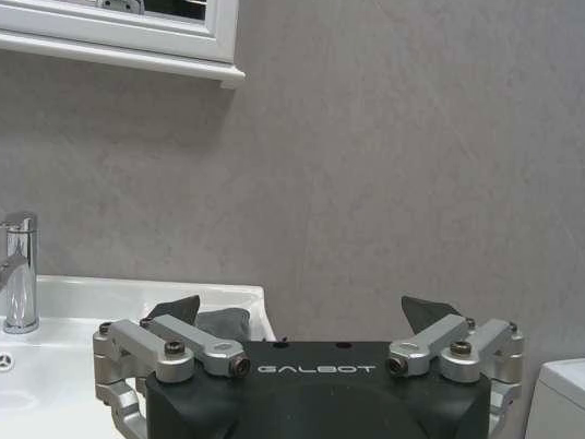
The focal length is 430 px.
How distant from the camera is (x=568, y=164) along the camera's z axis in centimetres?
94.7

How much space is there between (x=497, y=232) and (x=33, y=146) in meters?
0.92

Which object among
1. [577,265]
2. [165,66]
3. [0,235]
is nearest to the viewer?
[165,66]

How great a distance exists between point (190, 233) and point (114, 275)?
156mm

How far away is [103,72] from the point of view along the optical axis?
0.70 metres

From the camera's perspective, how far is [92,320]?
733mm

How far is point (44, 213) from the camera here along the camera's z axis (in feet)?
2.36

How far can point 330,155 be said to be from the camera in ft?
2.69

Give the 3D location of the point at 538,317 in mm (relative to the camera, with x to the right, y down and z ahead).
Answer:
(564, 224, 995)

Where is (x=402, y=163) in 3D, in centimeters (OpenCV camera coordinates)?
(21.9, -11.3, 85.7)

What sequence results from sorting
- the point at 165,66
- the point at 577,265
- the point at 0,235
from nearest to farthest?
the point at 165,66 < the point at 0,235 < the point at 577,265

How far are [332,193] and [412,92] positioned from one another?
255 millimetres

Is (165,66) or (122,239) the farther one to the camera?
(122,239)

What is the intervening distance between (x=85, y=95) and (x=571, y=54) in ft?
3.19

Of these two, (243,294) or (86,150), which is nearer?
(86,150)

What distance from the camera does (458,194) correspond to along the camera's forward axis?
0.90 meters

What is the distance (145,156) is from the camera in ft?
2.43

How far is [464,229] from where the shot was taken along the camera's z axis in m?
0.91

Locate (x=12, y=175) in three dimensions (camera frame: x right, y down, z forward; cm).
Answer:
(-47.1, -7.4, 69.7)

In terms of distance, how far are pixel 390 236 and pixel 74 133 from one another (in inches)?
24.41

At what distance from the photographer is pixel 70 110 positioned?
0.70 metres

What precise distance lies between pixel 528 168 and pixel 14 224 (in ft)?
3.22

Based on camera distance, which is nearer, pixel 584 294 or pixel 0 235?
pixel 0 235
